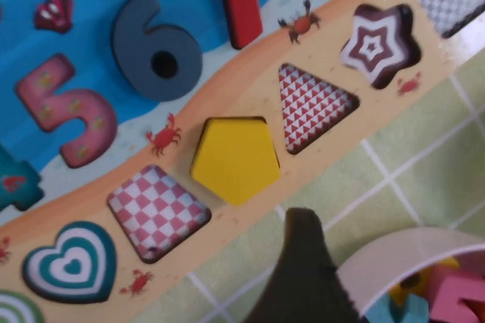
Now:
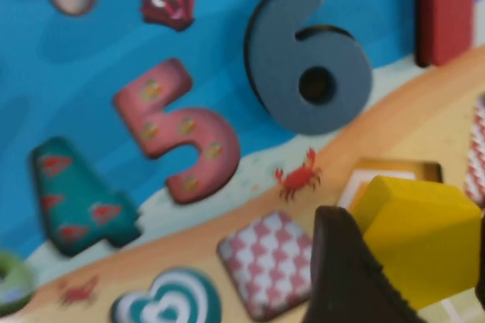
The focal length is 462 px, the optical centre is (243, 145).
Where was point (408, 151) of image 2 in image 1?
[240, 110]
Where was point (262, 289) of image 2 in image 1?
[149, 234]
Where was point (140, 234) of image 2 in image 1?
[41, 196]
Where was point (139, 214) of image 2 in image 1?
[40, 179]
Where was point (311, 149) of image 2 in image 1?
[170, 114]
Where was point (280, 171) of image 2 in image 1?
[150, 132]
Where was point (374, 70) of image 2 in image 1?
[205, 53]
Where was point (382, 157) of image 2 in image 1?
[222, 116]
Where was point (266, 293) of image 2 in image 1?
[153, 238]
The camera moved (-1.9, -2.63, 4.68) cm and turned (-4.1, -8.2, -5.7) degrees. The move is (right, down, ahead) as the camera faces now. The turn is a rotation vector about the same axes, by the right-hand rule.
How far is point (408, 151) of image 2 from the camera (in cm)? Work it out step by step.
Match in image 1: (240, 110)
Lens distortion: small
Corrected for the turn = (240, 110) rotated by (4.1, 8.2, 5.7) degrees = (312, 79)
Shift in x = 312 − 408 = -96 px
Pixels from centre = 312 − 243 = 69 px
Depth = (focal length × move right − pixels from centre × move ahead) ÷ shift = (462 × (-1.9) − 69 × 4.68) ÷ (-96) = (-877.8 − 322.92) ÷ (-96) = -1200.72 ÷ (-96) = 12.5 cm
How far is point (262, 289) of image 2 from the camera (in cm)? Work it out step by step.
Match in image 1: (149, 234)
Lens distortion: small
Corrected for the turn = (149, 234) rotated by (4.1, 8.2, 5.7) degrees = (210, 193)
Shift in y = 193 − 289 = -96 px
Pixels from centre = 193 − 145 = 48 px
Depth = (focal length × move down − pixels from centre × move ahead) ÷ shift = (462 × (-2.63) − 48 × 4.68) ÷ (-96) = (-1215.06 − 224.64) ÷ (-96) = -1439.7 ÷ (-96) = 15.0 cm
